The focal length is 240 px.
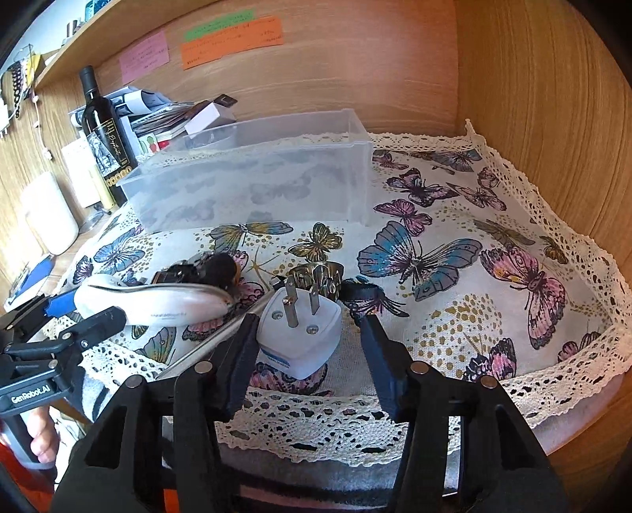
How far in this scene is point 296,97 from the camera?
1.215 feet

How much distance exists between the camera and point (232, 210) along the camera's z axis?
21.3 cm

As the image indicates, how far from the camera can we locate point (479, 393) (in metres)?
0.06

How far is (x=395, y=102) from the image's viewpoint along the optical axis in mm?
353

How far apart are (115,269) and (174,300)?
14.9cm

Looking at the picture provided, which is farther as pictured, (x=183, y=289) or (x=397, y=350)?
(x=183, y=289)

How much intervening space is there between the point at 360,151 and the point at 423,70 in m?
0.33

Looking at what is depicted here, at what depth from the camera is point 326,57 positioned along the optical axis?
0.31 m

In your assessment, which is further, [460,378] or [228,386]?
[460,378]

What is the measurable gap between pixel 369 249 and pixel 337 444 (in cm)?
13.7

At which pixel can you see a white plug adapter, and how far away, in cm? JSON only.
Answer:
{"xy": [300, 336], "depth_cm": 10.2}

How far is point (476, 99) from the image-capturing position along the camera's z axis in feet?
0.82

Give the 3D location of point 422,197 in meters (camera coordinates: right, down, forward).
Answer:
(0.119, -0.068, 0.233)

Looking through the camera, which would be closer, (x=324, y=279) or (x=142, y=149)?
(x=324, y=279)

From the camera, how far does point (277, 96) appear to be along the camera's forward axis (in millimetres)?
372

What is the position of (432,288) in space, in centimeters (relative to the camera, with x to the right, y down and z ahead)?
(7.4, 1.6, 13.5)

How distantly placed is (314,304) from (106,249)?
289mm

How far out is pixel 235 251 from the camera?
19.9 centimetres
